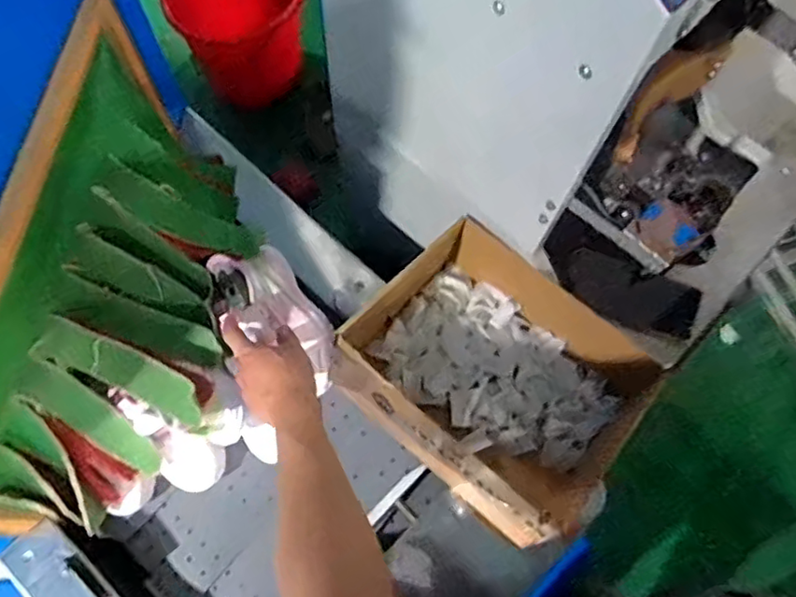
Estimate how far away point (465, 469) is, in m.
0.70
